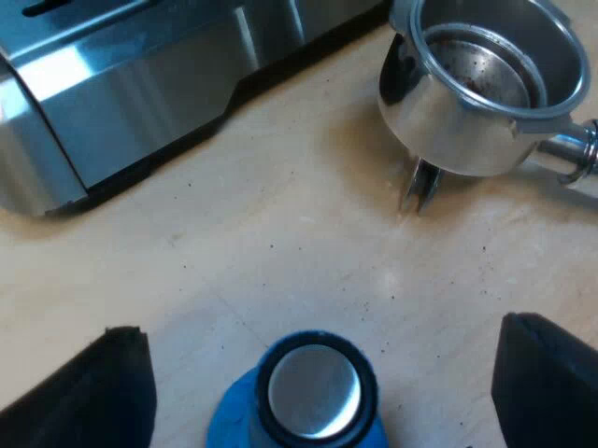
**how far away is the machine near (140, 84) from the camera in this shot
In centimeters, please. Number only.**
18

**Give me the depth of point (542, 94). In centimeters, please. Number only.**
19

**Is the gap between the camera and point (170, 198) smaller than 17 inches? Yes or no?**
Yes

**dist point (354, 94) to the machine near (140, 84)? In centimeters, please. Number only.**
10

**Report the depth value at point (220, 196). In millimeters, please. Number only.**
212

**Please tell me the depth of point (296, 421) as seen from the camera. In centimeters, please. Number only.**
11

